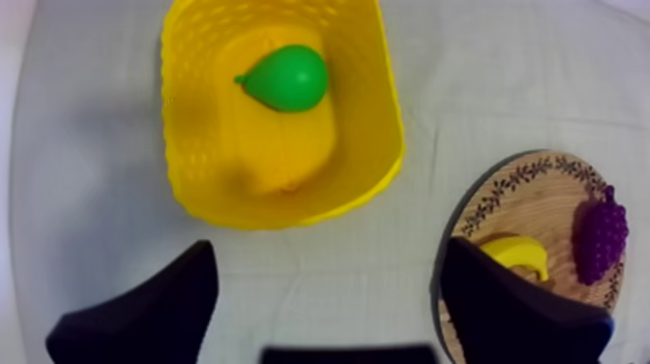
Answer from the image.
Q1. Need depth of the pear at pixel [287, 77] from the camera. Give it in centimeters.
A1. It's roughly 33.8 cm from the lens.

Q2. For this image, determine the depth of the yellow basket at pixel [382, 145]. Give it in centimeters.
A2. 31.9 cm, roughly.

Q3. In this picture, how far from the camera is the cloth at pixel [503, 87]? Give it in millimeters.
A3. Roughly 435 mm from the viewpoint.

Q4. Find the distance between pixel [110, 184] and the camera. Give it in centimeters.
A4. Pixel [110, 184] sits about 39.0 cm away.

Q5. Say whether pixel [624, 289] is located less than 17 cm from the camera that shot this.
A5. No

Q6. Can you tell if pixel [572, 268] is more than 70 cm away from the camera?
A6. No

